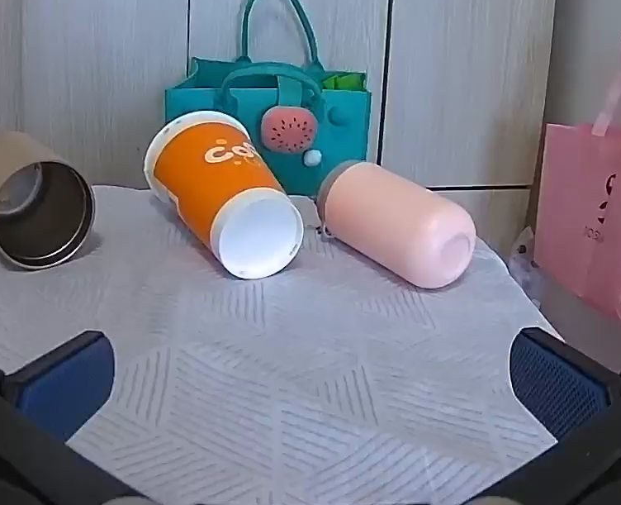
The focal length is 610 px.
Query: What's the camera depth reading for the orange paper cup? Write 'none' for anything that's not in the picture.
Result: 390 mm
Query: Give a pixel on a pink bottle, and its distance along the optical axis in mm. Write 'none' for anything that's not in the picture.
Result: column 396, row 224, 402 mm
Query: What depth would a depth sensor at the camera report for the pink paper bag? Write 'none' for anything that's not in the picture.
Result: 846 mm
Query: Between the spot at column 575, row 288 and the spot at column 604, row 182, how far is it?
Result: 182 mm
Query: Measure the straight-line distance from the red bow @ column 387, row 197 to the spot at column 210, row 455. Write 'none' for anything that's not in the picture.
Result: none
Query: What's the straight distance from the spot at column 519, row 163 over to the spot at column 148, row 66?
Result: 760 mm
